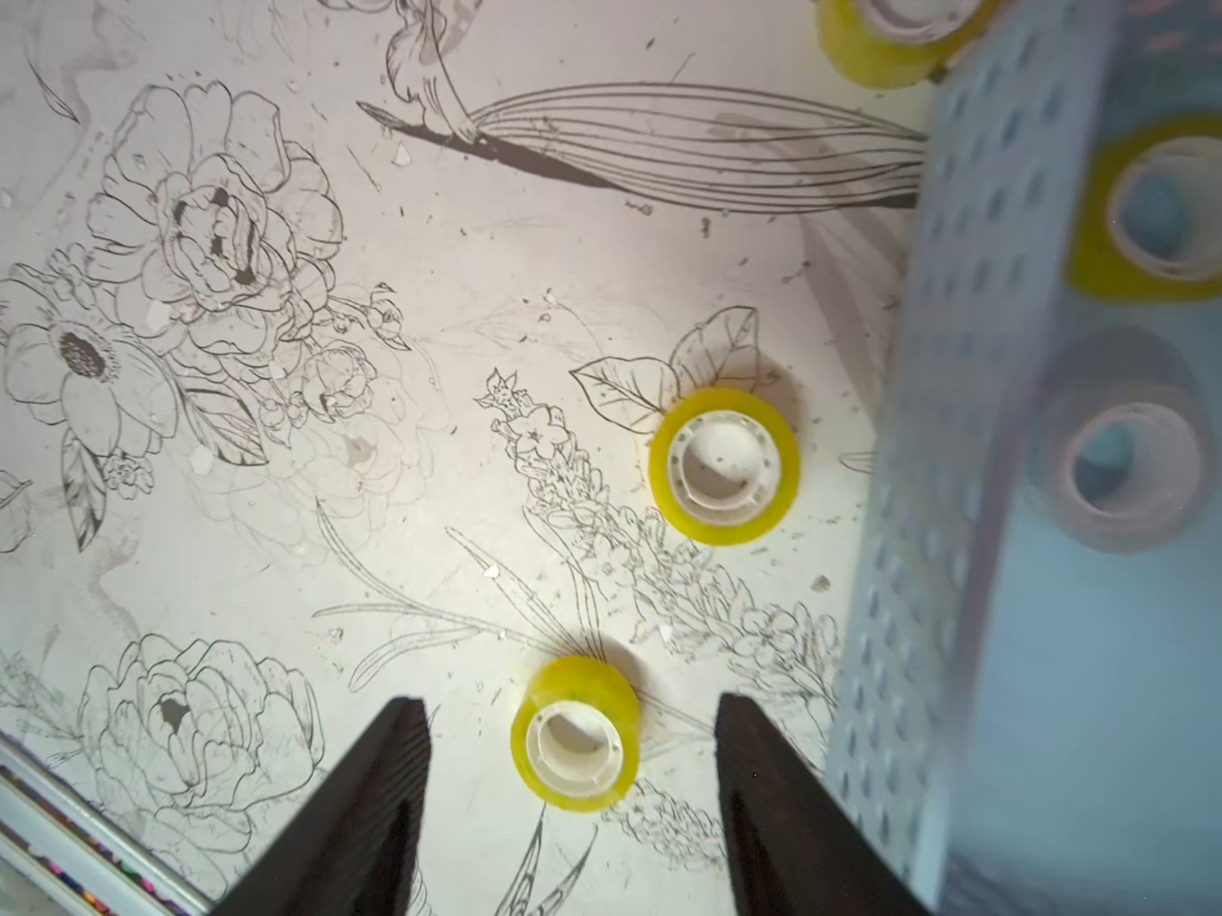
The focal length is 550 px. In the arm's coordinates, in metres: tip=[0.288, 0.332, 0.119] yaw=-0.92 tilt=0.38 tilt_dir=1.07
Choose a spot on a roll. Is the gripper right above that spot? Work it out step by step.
Roll: at (580, 718)
Going straight down, the gripper lands at: (621, 530)
Error right in the image ≈ -0.014 m
Error up in the image ≈ -0.073 m
Image right, in the arm's axes = (cos(yaw), sin(yaw)) = (cos(-0.92), sin(-0.92)) = (0.606, -0.796)
Image up, in the arm's axes = (-sin(yaw), cos(yaw)) = (0.796, 0.606)
Move = error right × image right + error up × image up = -0.014 × (0.606, -0.796) + (-0.073) × (0.796, 0.606) = (-0.067, -0.033) m
New position = tip + move = (0.288, 0.332) + (-0.067, -0.033) = (0.221, 0.299) m
Length of the move = √((-0.067)² + (-0.033)²) = 0.075 m
Lined up (within 0.02 m)? 0.075 ≥ 0.02, so no
